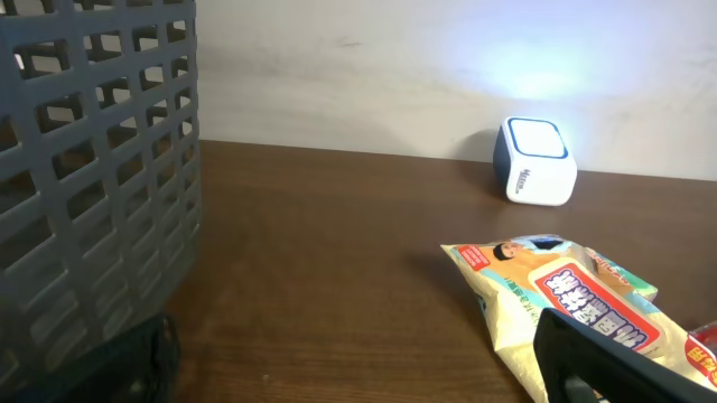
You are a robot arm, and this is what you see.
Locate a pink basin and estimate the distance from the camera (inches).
No pink basin in view, so I can't say.
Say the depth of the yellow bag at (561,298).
Maybe 12 inches.
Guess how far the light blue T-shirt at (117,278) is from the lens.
I can't find the light blue T-shirt in this picture.
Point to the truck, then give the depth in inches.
This photo doesn't show any truck.
